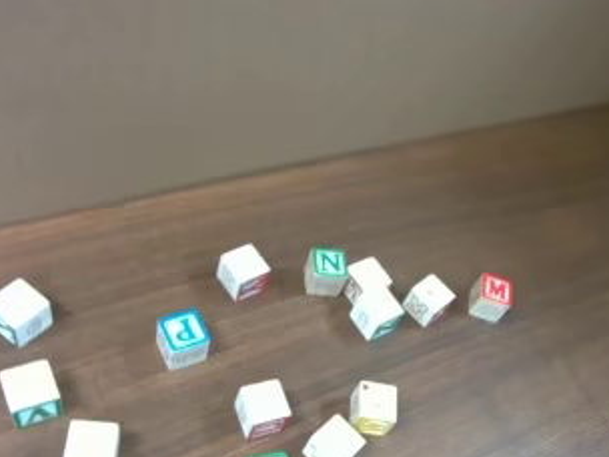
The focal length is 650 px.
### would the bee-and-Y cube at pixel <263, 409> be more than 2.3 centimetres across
Yes

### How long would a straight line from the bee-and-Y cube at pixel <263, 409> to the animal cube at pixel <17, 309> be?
18.2 centimetres

